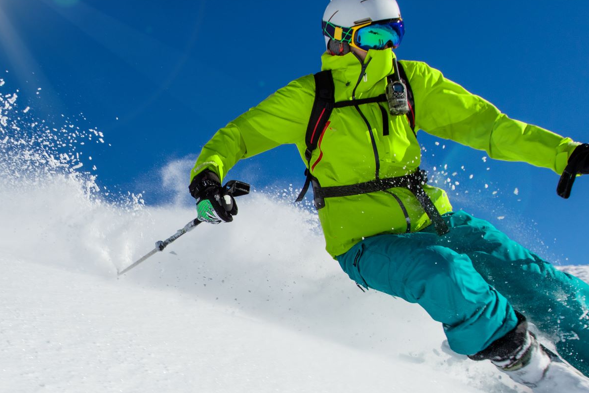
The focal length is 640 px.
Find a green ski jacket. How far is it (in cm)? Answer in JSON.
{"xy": [375, 149], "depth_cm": 178.3}
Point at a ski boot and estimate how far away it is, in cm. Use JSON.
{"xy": [566, 384], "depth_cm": 137.4}
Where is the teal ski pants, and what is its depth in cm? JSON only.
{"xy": [509, 286], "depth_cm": 166.6}
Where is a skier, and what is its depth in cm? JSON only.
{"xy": [442, 239], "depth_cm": 173.9}
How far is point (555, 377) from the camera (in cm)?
139.6
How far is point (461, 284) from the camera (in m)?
1.441
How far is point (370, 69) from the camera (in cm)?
183.9
